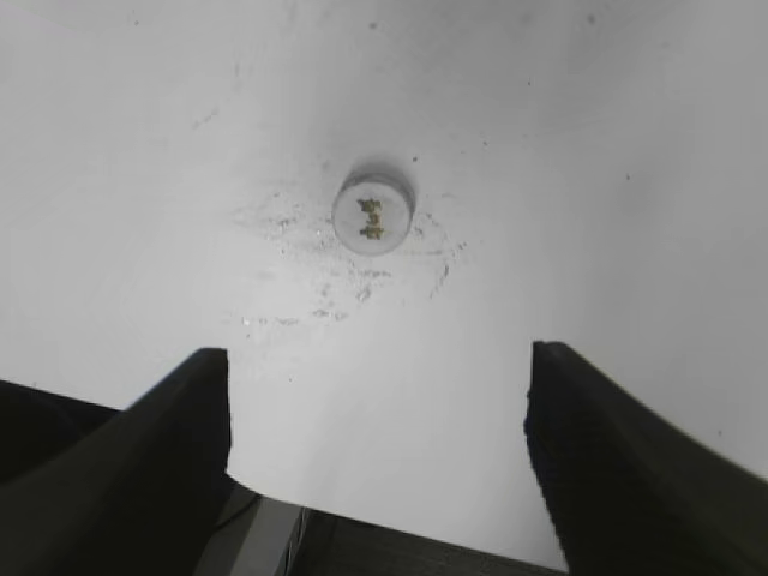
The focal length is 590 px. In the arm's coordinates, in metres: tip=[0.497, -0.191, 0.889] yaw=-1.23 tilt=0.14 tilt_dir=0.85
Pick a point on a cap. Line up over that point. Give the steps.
Cap: pixel (373, 211)
Going straight down, the gripper lands at: (394, 257)
Gap right in the image: about -0.008 m
Gap up in the image: about 0.017 m
Image right, in the arm's axes = (cos(yaw), sin(yaw)) = (cos(-1.23), sin(-1.23)) = (0.334, -0.942)
Image up, in the arm's axes = (-sin(yaw), cos(yaw)) = (0.942, 0.334)
Move = gap right * image right + gap up * image up = -0.008 * (0.334, -0.942) + 0.017 * (0.942, 0.334) = (0.013, 0.013) m
Goal = tip + move = (0.497, -0.191) + (0.013, 0.013) = (0.510, -0.178) m
Distance to move = sqrt(0.013^2 + 0.013^2) = 0.018 m
Lined up before the move (within 0.02 m)? 0.018 < 0.02, so yes
